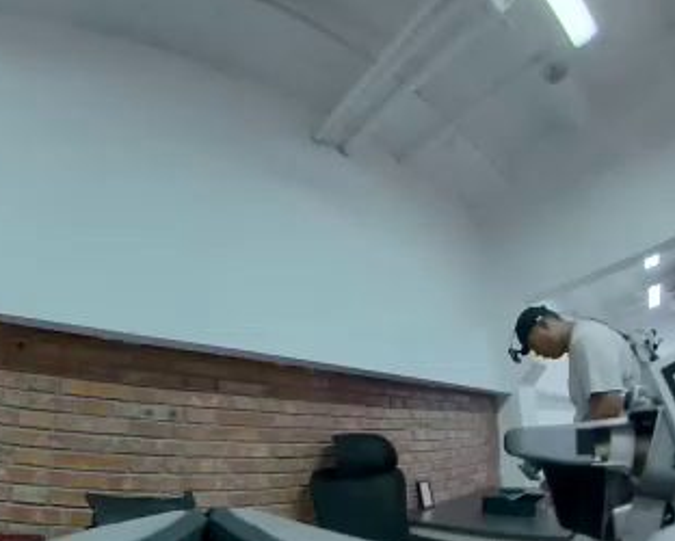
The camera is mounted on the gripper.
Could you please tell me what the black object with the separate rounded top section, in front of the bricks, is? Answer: It is an office chair with a headrest.
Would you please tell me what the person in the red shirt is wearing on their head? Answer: The shirt is white; they're wearing a dark cap.
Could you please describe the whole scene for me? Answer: This is an indoor room with a white upper wall above a brick lower section, and pipes running along the ceiling. Some dark furniture stands near the bricks, and a person is looking down beside some equipment on the right. The gripper's fingers show at the bottom edge.
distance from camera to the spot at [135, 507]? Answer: 0.53 m.
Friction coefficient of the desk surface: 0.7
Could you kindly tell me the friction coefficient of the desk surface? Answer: It is 0.7.
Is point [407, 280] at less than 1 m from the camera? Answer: No.
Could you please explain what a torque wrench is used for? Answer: A torque wrench is used to tighten a fastener to a chosen torque.
